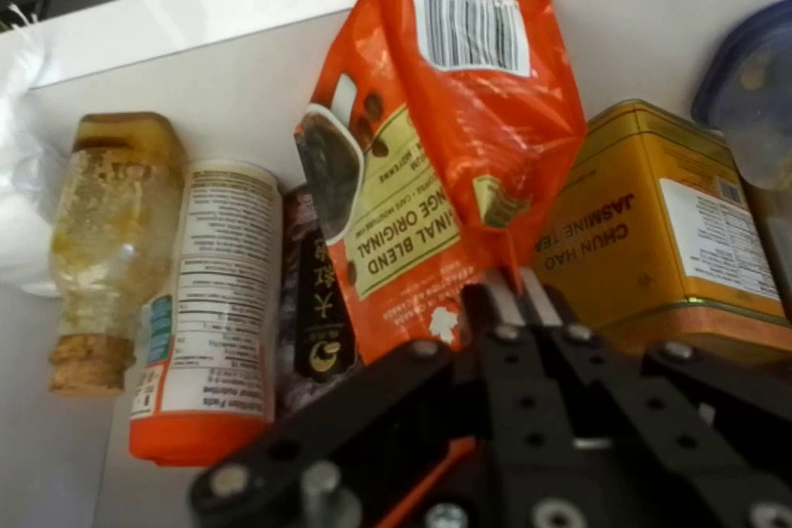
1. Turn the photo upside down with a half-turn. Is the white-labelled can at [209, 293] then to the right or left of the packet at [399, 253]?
right
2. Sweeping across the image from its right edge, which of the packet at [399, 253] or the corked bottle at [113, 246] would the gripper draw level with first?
the packet
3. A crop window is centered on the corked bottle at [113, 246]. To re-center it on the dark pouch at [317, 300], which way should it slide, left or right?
right
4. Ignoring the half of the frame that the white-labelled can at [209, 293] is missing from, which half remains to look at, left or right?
left
